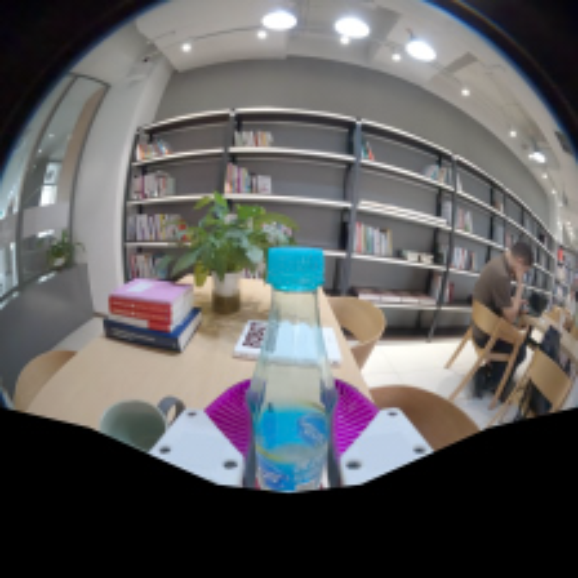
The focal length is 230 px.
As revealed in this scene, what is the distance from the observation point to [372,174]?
6.163ft

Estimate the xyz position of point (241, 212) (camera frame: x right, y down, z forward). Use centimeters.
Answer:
(-14.3, -22.2, 62.8)

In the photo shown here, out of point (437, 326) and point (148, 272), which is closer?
point (148, 272)

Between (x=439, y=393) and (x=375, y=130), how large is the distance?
2.343 meters

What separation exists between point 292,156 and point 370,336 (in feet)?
5.343

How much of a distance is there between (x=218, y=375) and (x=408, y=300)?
6.565ft

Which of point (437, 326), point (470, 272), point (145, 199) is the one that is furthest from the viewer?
point (437, 326)

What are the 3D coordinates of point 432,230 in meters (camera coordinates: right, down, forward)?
(1.549, -0.624, 2.041)

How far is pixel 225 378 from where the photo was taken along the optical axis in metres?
0.406

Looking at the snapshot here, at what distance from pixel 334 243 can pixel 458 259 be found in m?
1.455

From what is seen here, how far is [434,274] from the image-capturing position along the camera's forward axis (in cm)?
209.1

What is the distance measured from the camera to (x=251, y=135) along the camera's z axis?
1650 mm

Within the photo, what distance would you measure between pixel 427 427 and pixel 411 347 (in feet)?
6.176

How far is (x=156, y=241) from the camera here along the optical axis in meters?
1.854

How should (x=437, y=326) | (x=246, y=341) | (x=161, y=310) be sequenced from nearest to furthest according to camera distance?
1. (x=161, y=310)
2. (x=246, y=341)
3. (x=437, y=326)

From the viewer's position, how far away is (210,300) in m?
0.791

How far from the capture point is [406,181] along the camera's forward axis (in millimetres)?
1896

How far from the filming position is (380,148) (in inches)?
71.30

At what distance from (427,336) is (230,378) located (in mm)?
2380

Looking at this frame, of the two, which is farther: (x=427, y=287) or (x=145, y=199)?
(x=427, y=287)

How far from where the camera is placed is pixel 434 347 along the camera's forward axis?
1.967 metres

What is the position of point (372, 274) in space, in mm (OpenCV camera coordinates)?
(850, -138, 2206)
